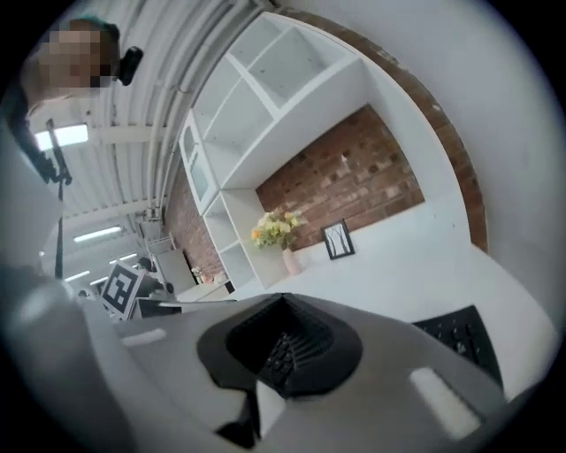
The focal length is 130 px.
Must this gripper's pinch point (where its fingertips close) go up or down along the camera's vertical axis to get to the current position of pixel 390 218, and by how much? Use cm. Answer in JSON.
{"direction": "up", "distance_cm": 8.5}

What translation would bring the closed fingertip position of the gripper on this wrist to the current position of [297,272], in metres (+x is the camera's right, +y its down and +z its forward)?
(0.068, 0.148, 0.467)

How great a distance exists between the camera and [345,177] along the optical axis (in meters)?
0.550

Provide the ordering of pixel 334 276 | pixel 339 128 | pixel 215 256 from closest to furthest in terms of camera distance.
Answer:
pixel 334 276 < pixel 339 128 < pixel 215 256

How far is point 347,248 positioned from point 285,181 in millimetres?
467

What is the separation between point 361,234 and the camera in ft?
1.604

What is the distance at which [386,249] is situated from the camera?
0.380 m

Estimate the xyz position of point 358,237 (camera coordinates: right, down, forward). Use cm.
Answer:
(30.0, 4.4, 49.5)

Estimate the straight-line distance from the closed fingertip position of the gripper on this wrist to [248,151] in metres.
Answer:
0.456

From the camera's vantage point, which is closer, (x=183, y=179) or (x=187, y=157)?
(x=187, y=157)

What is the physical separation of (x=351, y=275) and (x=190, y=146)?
1040 mm

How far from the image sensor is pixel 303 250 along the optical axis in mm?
657

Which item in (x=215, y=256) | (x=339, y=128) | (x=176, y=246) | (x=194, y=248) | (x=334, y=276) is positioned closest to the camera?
(x=334, y=276)

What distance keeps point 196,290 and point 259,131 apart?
1.704 metres

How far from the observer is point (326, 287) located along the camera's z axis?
377 mm

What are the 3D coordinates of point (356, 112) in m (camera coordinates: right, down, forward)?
(0.319, -0.498, 0.437)

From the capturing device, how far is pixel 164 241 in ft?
7.148

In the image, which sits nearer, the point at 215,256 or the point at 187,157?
the point at 187,157

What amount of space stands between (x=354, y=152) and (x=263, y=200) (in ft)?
1.858

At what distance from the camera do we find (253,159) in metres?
0.469

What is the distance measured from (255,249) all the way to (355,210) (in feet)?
1.597

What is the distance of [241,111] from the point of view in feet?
1.681

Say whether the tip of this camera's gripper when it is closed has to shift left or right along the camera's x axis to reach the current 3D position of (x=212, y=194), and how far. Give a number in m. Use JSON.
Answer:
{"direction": "left", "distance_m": 0.329}

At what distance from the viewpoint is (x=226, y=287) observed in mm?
1160

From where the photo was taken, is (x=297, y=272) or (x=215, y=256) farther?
(x=215, y=256)

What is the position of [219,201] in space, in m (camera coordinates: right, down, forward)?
(-0.324, -0.128, 0.634)

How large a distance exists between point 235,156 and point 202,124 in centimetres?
28.9
